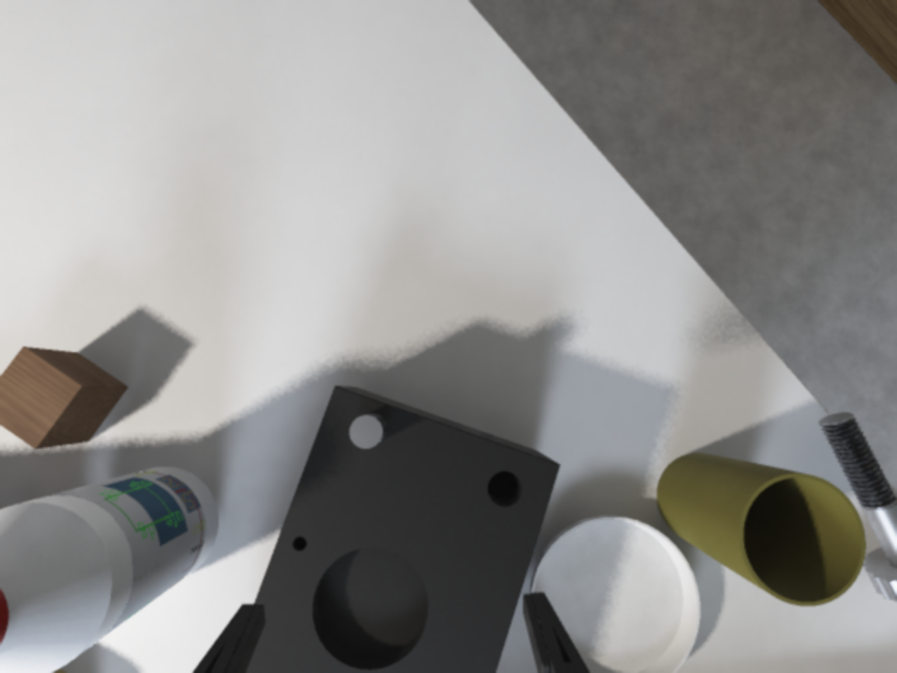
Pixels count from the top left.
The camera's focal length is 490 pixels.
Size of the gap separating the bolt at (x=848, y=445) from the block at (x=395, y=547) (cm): 14.7 centimetres
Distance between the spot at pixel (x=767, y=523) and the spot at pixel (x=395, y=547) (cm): 18.5 centimetres
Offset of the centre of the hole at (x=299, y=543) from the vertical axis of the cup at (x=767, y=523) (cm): 20.3 centimetres
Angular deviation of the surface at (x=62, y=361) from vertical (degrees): 0°
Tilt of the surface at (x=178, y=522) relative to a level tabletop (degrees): 90°
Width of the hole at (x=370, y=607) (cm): 4.9 centimetres
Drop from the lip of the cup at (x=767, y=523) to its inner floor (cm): 7.4 centimetres
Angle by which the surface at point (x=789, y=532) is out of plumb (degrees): 1°
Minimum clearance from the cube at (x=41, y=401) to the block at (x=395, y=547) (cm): 11.7 centimetres
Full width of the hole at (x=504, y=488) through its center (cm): 1.5 centimetres
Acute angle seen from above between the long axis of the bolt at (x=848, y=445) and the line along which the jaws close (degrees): 68°
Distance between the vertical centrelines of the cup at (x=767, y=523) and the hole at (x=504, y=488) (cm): 11.5 centimetres
